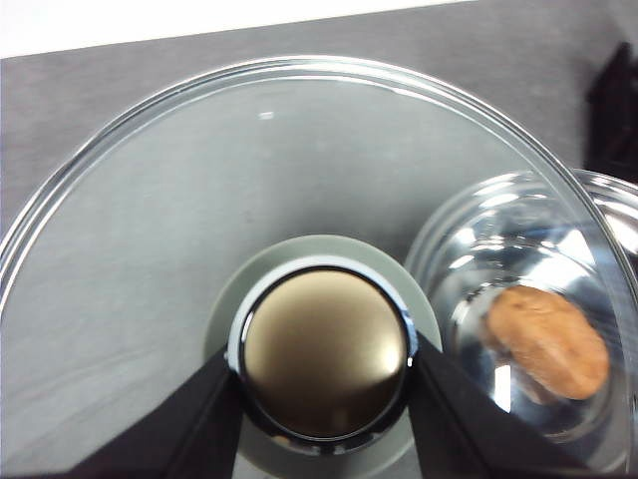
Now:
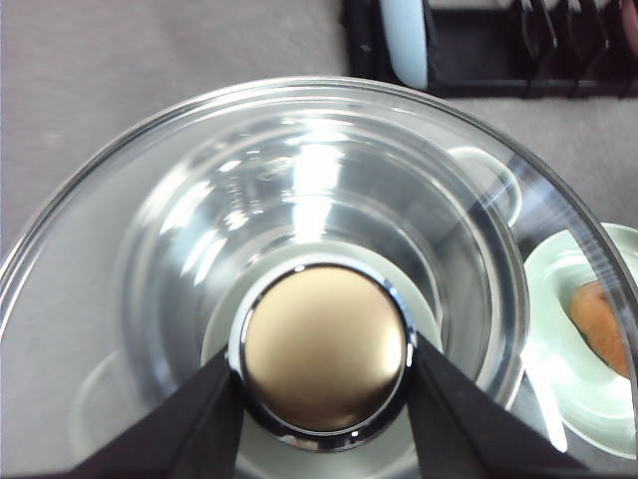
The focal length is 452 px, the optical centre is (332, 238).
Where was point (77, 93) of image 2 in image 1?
[347, 114]
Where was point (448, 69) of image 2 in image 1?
out of view
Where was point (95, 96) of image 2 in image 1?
[361, 119]
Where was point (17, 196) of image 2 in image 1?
[288, 182]
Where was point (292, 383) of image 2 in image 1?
moved
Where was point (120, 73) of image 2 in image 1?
[384, 105]
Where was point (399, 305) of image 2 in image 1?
moved
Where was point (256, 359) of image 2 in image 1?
moved
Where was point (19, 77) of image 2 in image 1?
[306, 91]
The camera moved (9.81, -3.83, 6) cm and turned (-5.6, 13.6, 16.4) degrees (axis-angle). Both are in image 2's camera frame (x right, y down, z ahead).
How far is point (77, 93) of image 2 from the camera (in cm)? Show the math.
Same point in image 1: (347, 114)
Lens distortion: small
Without the rotation = (347, 114) rotated by (5.6, -13.6, -16.4) degrees = (193, 78)
Shift in x = 193 - 77 = 116 px
Pixels from centre = 193 - 332 = -139 px
Depth = (focal length × move right - pixels from centre × move ahead) / shift = (452 × 9.81 - (-139) × 6) / 116 = (4434.12 - (-834)) / 116 = 5268.12 / 116 = 45.4 cm
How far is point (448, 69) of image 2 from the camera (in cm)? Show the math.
Same point in image 1: out of view, so can't triangulate
Depth by eye ≈ 50.1 cm
